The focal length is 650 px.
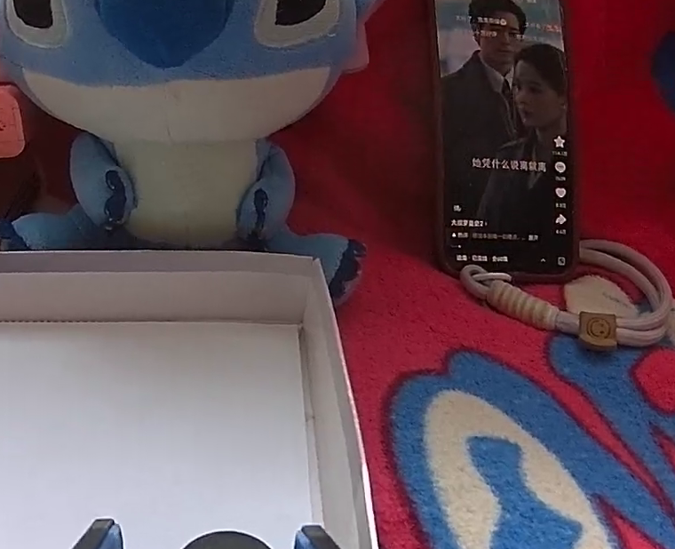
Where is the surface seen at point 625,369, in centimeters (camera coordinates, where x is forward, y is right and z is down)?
(28.6, 13.6, 3.9)

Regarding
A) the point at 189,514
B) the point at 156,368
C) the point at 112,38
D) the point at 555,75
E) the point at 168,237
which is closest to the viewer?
the point at 189,514

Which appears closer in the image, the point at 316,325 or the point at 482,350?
the point at 316,325

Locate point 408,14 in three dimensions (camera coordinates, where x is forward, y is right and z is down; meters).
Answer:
(0.332, 0.042, -0.137)

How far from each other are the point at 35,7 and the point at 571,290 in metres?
0.283

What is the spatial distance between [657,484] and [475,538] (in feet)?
0.291

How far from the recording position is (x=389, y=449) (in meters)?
0.231

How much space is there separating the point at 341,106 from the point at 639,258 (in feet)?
0.592

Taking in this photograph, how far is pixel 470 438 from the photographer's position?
0.786 feet

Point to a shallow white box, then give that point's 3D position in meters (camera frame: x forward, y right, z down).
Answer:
(11,274), at (0.247, -0.132, -0.003)

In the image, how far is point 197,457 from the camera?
0.215m

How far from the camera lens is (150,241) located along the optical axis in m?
0.269

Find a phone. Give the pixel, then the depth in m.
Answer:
[506, 122], 0.336 m

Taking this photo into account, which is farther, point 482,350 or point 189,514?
point 482,350

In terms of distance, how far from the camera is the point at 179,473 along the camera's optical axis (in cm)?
20.8

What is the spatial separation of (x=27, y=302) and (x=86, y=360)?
39 mm

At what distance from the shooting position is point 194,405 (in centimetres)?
23.3

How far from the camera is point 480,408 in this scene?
0.256 m

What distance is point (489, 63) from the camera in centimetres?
33.3
